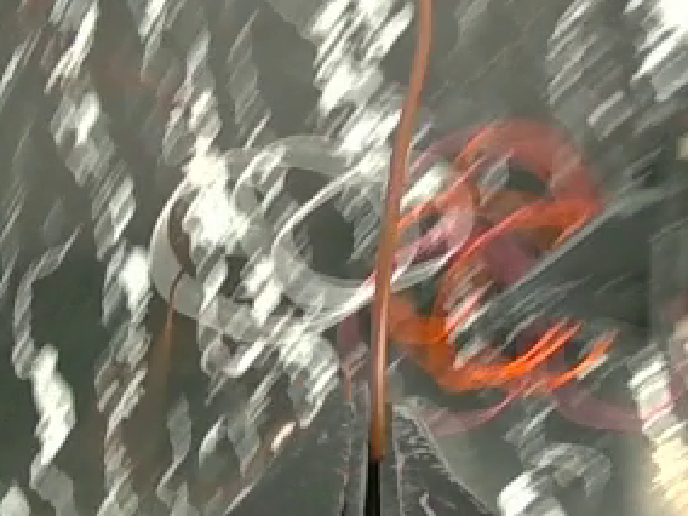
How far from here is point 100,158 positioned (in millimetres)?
562

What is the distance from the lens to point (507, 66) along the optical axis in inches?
24.23

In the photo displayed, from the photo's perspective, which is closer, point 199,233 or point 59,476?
point 59,476

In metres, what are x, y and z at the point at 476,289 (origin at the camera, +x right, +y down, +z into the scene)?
(0.080, 0.019, 0.568)

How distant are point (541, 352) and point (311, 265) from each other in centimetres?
14.7

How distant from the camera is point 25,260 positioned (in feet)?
1.767

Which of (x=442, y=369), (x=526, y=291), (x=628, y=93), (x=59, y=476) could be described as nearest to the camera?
(x=526, y=291)

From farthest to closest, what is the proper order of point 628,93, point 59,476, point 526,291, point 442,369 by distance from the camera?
point 628,93 > point 442,369 > point 59,476 > point 526,291

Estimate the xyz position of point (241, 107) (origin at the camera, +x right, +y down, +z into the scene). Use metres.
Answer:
(-0.062, -0.091, 0.582)

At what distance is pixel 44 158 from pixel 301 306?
0.171m

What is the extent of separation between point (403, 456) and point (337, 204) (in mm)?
458

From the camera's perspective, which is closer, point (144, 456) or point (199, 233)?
point (144, 456)

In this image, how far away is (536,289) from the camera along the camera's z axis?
0.429 metres

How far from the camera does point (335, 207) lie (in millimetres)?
572

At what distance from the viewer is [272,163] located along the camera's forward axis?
0.575m

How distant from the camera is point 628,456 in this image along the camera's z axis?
1.804 ft

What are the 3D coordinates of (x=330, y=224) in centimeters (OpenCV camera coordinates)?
(-0.7, -2.0, 56.8)

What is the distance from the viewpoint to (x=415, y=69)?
1.955 ft

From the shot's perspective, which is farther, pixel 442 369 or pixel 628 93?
pixel 628 93

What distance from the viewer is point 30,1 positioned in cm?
58.5

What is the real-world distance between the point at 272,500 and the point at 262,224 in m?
0.467

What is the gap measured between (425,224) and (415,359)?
0.084m

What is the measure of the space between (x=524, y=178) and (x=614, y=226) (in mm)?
202
